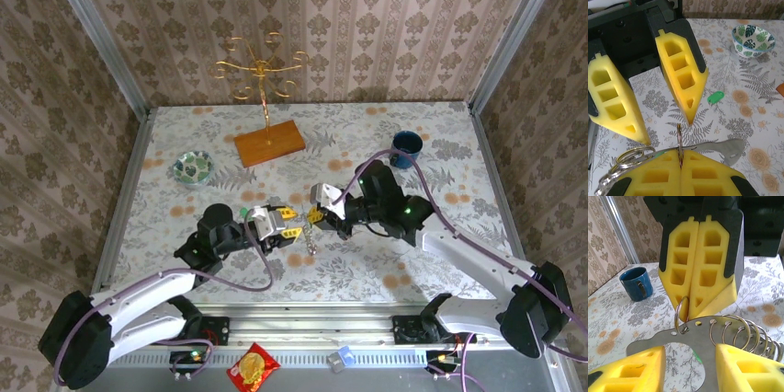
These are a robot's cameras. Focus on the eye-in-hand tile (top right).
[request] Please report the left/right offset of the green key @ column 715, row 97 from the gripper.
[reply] right 8.9 centimetres
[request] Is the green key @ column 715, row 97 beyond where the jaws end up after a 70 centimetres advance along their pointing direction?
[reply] no
